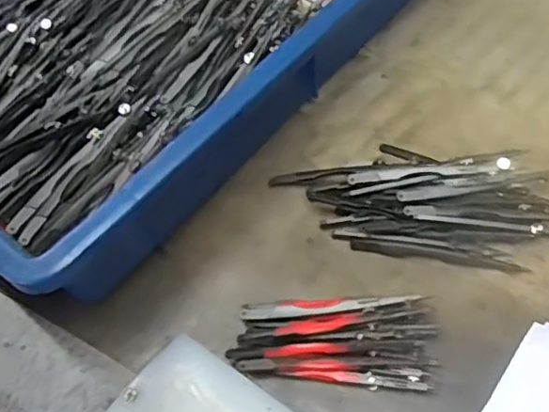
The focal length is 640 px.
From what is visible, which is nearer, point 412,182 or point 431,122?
point 412,182

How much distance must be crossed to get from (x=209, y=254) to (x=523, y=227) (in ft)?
0.641

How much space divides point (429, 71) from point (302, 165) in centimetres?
12.5

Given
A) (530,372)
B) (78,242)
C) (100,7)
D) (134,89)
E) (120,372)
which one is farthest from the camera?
(100,7)

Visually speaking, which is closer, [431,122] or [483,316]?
[483,316]

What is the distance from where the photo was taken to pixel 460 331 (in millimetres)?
359

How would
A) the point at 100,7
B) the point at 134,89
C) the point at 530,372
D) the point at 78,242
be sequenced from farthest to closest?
1. the point at 100,7
2. the point at 134,89
3. the point at 78,242
4. the point at 530,372

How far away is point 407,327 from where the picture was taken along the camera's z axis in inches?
13.95

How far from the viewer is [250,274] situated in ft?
1.295

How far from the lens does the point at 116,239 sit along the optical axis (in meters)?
0.350

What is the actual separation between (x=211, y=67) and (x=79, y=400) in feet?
0.706

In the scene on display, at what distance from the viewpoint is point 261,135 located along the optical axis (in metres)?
0.429

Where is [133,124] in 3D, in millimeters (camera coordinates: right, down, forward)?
(-81, -48, 393)

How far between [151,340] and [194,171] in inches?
3.92

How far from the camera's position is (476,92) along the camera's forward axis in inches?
17.69

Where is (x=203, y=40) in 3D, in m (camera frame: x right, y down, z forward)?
(-0.045, -0.109, 0.430)

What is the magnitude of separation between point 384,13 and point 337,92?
0.231ft

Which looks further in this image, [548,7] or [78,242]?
[548,7]

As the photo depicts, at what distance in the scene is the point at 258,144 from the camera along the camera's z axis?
43.3cm

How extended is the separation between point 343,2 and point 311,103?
0.258ft

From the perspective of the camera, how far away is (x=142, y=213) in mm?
356

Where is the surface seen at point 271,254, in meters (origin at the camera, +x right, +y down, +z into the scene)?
(0.000, 0.030, 0.402)

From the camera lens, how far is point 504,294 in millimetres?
368
